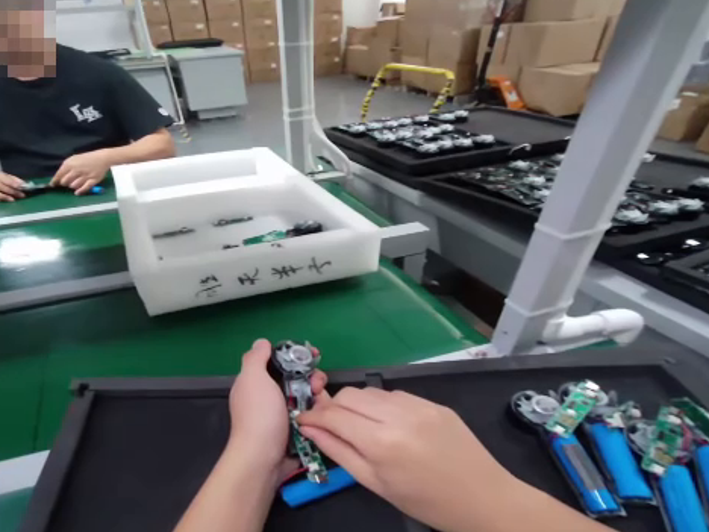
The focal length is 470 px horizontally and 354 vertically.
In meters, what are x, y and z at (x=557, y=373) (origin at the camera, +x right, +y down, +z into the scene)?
(0.188, 0.136, 0.480)

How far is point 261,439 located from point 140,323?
365 mm

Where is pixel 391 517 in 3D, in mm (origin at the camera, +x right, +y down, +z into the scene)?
(24, 229, 327)

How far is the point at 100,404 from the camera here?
394 mm

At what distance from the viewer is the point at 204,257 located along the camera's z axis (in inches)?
22.15

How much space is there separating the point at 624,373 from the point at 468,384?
0.149m

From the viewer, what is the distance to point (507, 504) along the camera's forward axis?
0.917ft

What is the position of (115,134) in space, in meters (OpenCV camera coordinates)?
(-0.591, -0.432, 1.096)

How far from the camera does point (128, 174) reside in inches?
32.88

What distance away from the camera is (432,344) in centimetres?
59.4

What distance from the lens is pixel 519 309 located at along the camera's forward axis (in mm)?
489

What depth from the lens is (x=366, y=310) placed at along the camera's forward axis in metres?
0.657

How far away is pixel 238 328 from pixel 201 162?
0.534 m

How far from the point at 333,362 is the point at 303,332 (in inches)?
3.06

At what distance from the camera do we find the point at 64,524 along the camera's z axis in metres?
0.303

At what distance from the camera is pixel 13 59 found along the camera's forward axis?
2.993 ft
